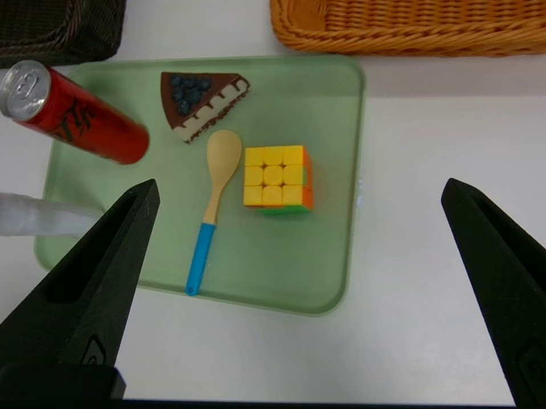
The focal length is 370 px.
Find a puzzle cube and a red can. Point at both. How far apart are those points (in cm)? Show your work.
Puzzle cube: at (278, 166), depth ≈ 33.7 cm
Red can: at (45, 101), depth ≈ 30.3 cm
Difference across the image ≈ 20.0 cm
Depth difference = 33.7 - 30.3 = 3.4 cm
Total distance = √(difference across the image² + depth difference²) = √(20.0² + 3.4²) = 20.3 cm
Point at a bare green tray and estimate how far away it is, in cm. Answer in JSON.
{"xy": [278, 254], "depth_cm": 38.1}
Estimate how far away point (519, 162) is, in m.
0.336
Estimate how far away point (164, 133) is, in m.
0.436
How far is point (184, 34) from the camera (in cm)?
45.2
